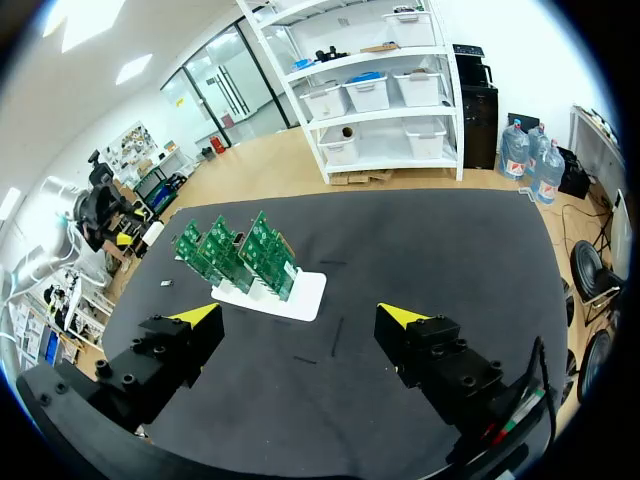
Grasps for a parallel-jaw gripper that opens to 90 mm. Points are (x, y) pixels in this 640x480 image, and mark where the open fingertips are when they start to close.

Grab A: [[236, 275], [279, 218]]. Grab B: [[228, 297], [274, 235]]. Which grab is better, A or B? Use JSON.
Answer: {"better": "A", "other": "slips"}

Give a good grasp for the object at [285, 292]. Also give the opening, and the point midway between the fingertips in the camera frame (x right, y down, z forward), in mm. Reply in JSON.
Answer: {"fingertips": [[244, 272], [273, 222]], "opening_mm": 74, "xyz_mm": [-55, 15, 244]}

